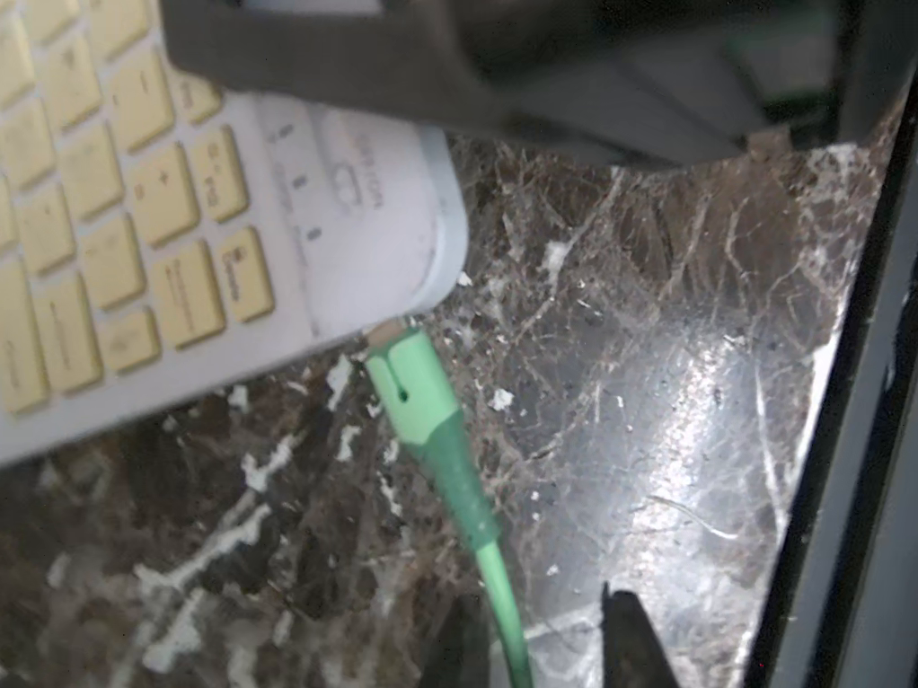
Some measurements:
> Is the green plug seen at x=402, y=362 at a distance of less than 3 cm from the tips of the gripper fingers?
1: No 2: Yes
1
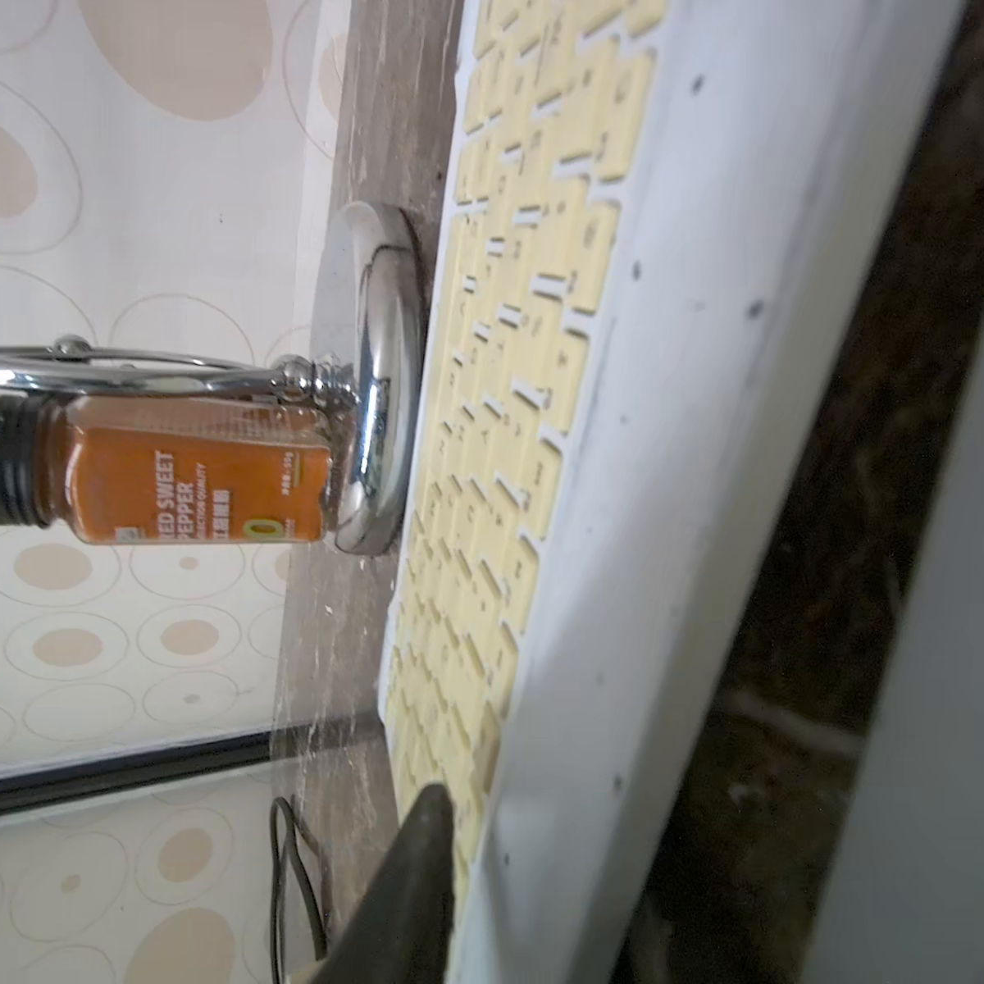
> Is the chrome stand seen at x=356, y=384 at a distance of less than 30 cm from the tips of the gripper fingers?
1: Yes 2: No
1
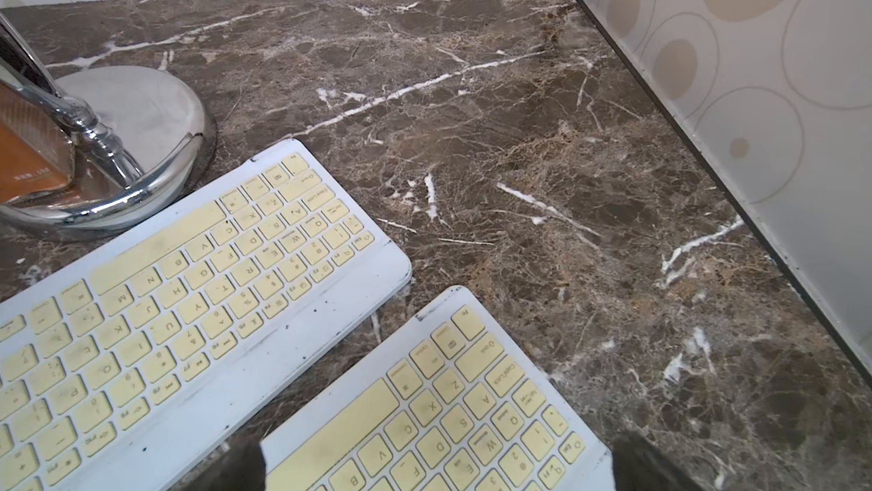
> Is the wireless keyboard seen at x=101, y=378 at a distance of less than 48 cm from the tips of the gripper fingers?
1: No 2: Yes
2
